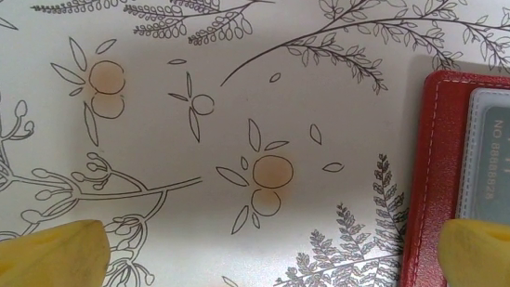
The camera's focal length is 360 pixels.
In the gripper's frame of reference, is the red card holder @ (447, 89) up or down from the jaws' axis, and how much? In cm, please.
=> up: 2.7 centimeters
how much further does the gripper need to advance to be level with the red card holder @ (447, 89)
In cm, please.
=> 3.2 centimeters
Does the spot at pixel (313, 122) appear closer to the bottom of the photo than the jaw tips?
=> nope
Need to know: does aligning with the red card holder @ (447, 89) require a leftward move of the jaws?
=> nope
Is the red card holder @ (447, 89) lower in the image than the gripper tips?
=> nope
